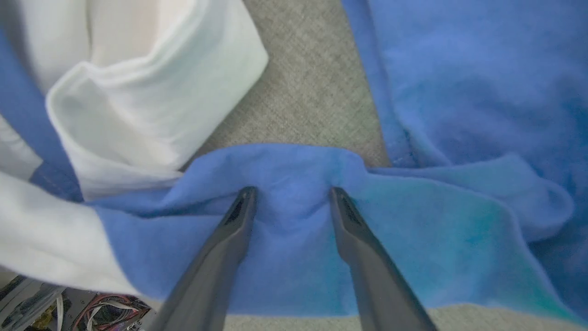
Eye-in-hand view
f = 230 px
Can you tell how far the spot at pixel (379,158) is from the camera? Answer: 11.3 cm
